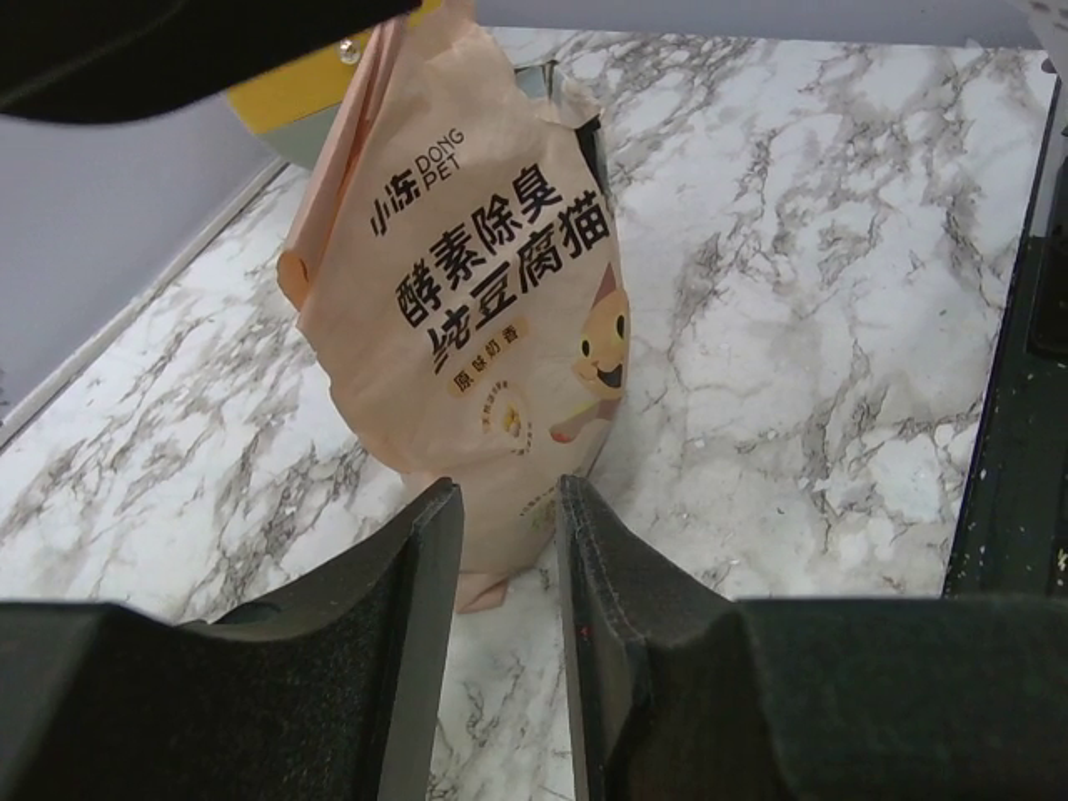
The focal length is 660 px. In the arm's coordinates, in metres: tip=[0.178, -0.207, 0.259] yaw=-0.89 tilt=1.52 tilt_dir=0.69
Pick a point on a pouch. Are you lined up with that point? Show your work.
Pouch: at (484, 301)
Spot straight below the gripper: (627, 718)
Gap right in the picture ≈ -0.035 m
Gap up in the picture ≈ 0.146 m
Picture right, in the arm's axes = (cos(yaw), sin(yaw)) = (cos(-0.89), sin(-0.89)) = (0.629, -0.777)
Picture up, in the arm's axes = (-sin(yaw), cos(yaw)) = (0.777, 0.629)
Move = gap right × picture right + gap up × picture up = -0.035 × (0.629, -0.777) + 0.146 × (0.777, 0.629) = (0.091, 0.119) m
Goal = tip + move = (0.178, -0.207) + (0.091, 0.119) = (0.269, -0.088) m
Distance to move = √(0.091² + 0.119²) = 0.150 m
Lined up (within 0.02 m)? 0.150 ≥ 0.02, so no
